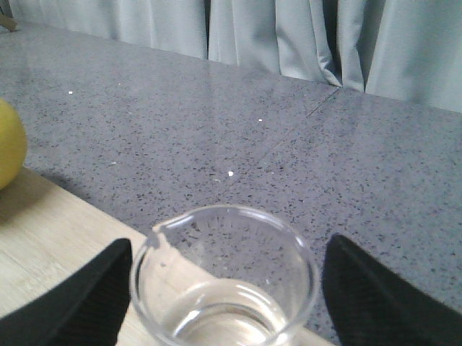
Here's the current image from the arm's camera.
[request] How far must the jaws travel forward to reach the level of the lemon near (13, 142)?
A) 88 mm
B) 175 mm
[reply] A) 88 mm
